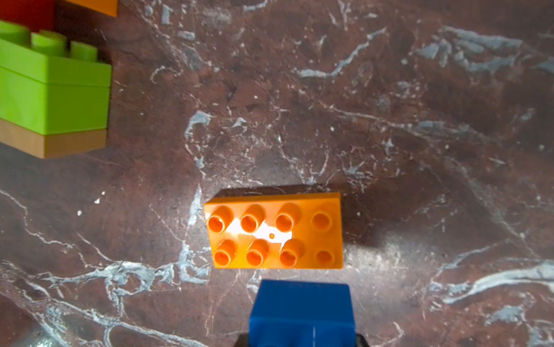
I want to know how far the small blue lego brick at (302, 322) is from the camera.
(a) 6.1 inches
(b) 3.2 inches
b
Please tell me the depth of the point at (38, 251) as seen from the camera.
(a) 15.5 inches
(b) 7.2 inches
(c) 1.6 inches
(d) 3.3 inches
b
What's the depth of the point at (439, 60) in this frame?
(a) 18.0 inches
(b) 4.2 inches
(c) 8.7 inches
b
How far off is the point at (224, 172) from whoever took this picture?
(a) 5.5 inches
(b) 2.8 inches
(c) 10.9 inches
(d) 1.4 inches
a
